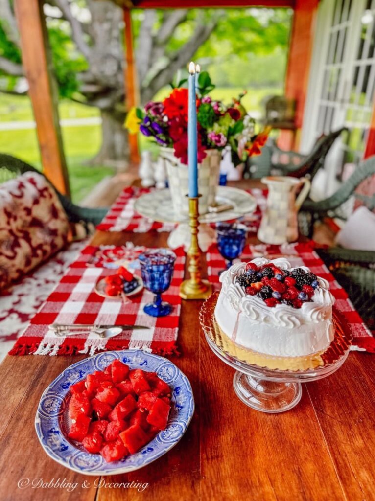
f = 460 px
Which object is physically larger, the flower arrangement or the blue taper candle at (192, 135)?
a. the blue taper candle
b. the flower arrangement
b. the flower arrangement
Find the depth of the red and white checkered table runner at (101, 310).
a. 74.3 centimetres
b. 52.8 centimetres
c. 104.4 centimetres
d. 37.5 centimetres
c. 104.4 centimetres
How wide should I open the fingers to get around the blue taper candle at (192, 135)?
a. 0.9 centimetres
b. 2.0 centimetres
b. 2.0 centimetres
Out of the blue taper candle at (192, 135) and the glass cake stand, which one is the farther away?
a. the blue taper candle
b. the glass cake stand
a. the blue taper candle
